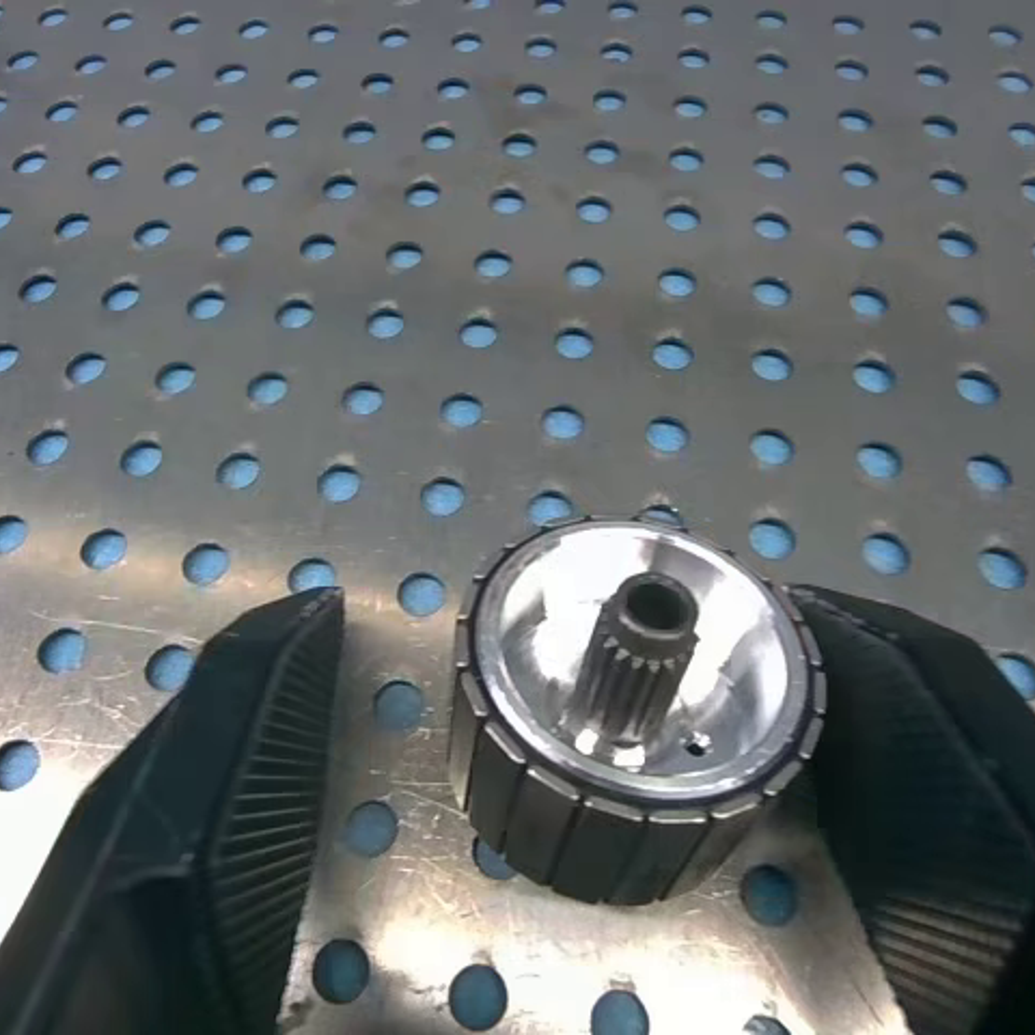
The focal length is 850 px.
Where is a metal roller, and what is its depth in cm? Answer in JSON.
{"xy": [635, 706], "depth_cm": 8.0}
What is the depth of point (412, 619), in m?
0.116
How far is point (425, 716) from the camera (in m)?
0.109
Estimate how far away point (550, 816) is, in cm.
8.3
